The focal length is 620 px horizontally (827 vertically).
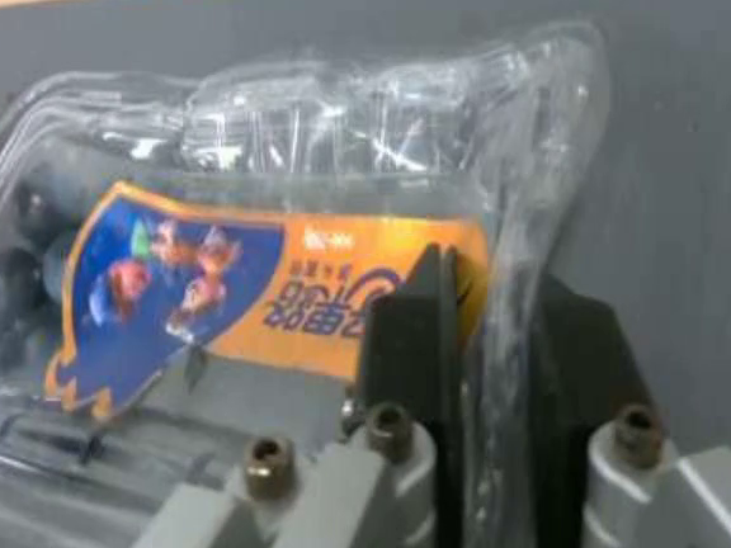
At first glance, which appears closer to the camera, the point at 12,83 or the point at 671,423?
the point at 671,423

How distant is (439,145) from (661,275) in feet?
0.206

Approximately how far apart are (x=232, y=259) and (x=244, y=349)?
0.83 inches

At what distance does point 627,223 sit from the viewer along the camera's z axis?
0.138 metres

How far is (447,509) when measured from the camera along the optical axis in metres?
0.092

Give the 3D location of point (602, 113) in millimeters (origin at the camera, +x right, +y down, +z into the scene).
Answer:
(62, -31, 155)

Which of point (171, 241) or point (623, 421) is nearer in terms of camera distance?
point (623, 421)

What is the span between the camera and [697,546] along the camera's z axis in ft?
0.232

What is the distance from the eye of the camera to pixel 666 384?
117mm

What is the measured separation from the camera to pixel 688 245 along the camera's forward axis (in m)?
0.129

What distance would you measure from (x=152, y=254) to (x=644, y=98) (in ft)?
0.459

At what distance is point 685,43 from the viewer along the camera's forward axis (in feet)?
0.509

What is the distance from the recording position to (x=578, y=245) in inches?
5.56

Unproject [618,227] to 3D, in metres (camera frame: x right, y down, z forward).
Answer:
(0.060, -0.008, 0.139)

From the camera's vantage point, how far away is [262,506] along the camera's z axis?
0.087 meters

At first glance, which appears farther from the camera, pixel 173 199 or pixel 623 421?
pixel 173 199

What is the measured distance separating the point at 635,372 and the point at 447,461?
0.034 meters

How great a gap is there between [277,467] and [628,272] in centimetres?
8.7

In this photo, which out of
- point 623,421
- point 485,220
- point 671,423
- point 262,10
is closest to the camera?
point 623,421

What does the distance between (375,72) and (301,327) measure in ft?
0.206

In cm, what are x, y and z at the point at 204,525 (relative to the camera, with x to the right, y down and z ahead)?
(-1.9, 2.3, 7.8)

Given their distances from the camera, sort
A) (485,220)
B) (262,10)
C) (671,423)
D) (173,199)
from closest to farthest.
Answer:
(671,423)
(485,220)
(173,199)
(262,10)

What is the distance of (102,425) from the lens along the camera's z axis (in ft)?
0.568
